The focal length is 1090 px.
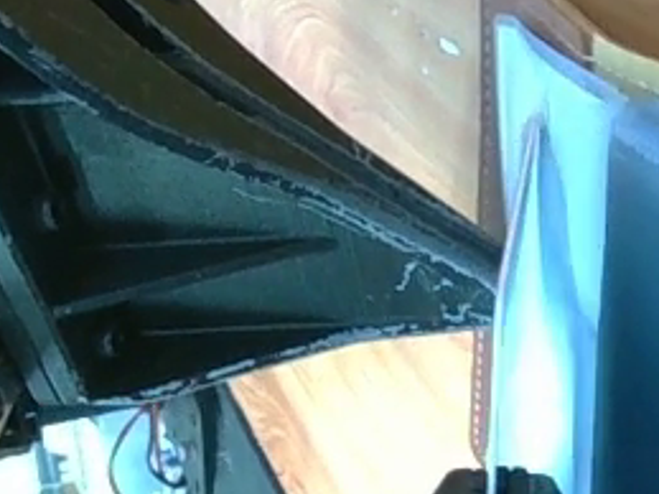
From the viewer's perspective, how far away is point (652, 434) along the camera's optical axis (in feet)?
0.469

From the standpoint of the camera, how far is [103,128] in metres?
0.182

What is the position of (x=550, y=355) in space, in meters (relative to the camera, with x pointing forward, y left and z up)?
(0.165, -0.034, -0.017)

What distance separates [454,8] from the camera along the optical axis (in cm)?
22.0

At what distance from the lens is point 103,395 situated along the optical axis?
0.202m

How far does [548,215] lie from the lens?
0.552 ft

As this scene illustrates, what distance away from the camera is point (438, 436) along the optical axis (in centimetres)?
26.5

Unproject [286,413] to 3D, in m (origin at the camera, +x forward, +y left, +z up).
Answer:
(0.392, 0.014, -0.060)

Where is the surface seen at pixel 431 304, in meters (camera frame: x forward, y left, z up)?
(0.199, -0.019, -0.011)

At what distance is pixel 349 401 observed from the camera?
0.322m

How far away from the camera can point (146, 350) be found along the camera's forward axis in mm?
208

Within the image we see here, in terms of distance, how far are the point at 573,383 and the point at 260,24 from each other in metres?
0.207

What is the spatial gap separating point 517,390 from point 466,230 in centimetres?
3.5

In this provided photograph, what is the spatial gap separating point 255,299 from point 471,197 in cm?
5.2

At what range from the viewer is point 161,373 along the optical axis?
20.5 cm

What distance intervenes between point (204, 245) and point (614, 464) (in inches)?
3.18
